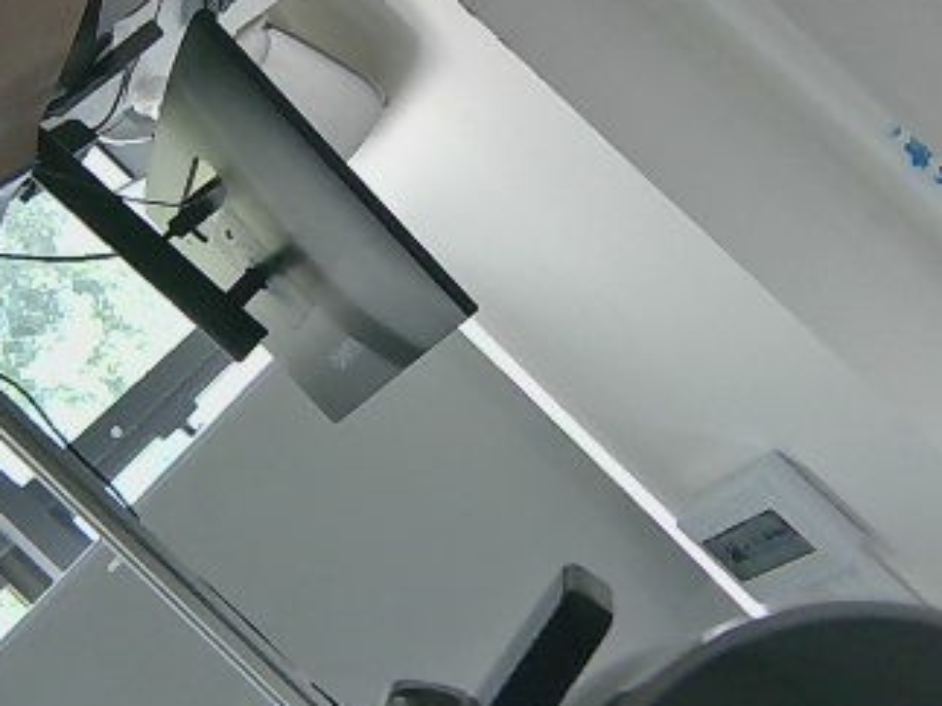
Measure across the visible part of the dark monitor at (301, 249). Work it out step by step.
Actual span ≈ 30.9 cm
Edge pixels: (165, 99), (406, 365)
Apparent span = √((406 - 165)² + (365 - 99)²) = 359 px
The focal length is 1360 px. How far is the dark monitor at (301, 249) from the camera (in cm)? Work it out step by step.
Distance = focal length × actual span / apparent span = 1360 × 30.9 / 359 = 117.1 cm
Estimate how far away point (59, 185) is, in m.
1.222
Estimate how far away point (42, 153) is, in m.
1.236
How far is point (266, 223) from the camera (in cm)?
117.4
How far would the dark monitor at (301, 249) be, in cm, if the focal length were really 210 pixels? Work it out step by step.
Distance = focal length × actual span / apparent span = 210 × 30.9 / 359 = 18.1 cm
